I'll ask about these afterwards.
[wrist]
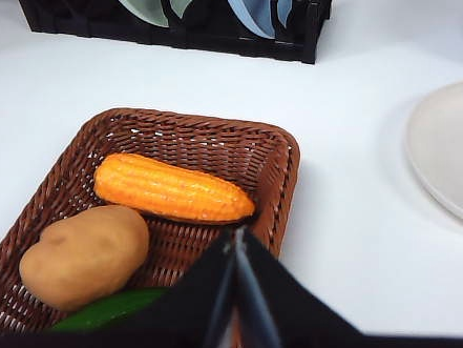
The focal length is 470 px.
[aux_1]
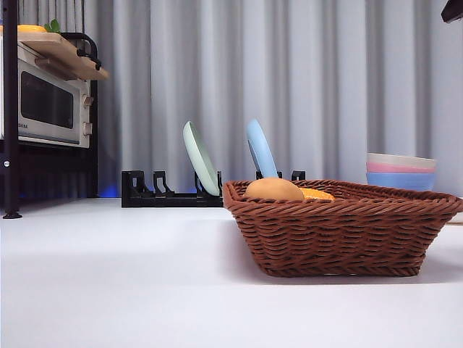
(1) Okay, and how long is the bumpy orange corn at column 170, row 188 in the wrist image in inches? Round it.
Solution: 5
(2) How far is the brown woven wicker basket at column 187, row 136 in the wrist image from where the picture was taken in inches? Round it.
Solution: 17
